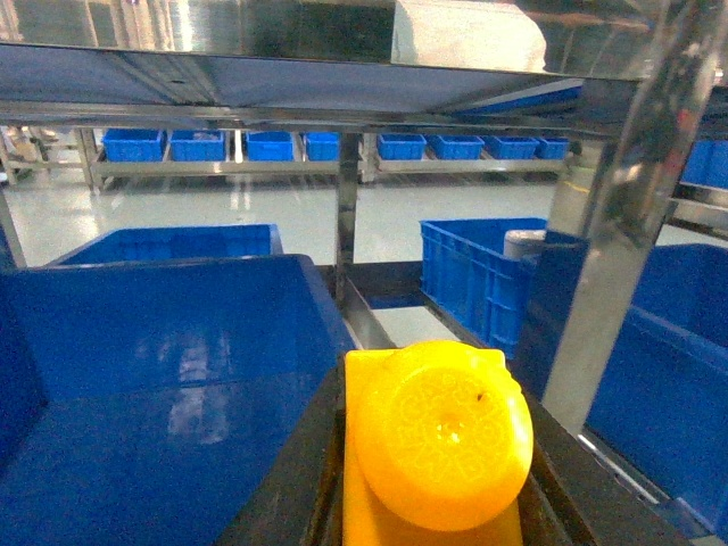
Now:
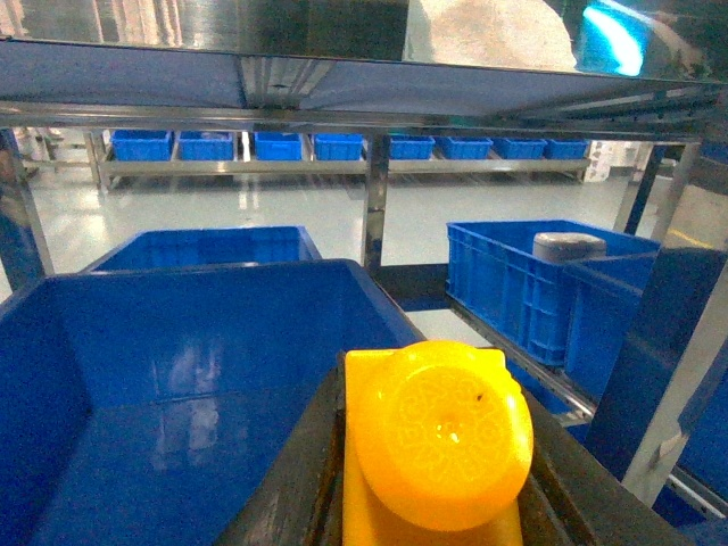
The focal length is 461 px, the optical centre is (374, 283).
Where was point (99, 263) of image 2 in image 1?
[65, 258]
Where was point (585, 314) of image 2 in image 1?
hidden
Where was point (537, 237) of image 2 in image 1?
[508, 234]
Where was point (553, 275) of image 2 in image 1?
[511, 271]
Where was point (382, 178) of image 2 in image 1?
[353, 176]
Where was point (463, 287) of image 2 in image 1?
[434, 284]
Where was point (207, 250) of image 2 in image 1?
[181, 248]
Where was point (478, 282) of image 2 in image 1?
[447, 279]
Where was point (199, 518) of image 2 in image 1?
[142, 503]
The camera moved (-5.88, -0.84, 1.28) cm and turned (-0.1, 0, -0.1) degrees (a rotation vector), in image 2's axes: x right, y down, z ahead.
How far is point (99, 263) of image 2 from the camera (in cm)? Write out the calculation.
Match in image 1: (65, 258)
Lens distortion: small
Corrected for the turn = (65, 258) rotated by (0.1, 0, 0.1) degrees = (65, 257)
Parallax in x = 65 − 99 = -34 px
Pixels from centre = 65 − 374 = -309 px
Depth = (focal length × move right − pixels from centre × move ahead) / parallax = (461 × (-5.88) − (-309) × 1.28) / (-34) = (-2710.68 − (-395.52)) / (-34) = -2315.16 / (-34) = 68.1 cm
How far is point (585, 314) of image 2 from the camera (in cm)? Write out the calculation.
Match in image 1: hidden, so can't triangulate
Depth by eye ≈ 61.4 cm
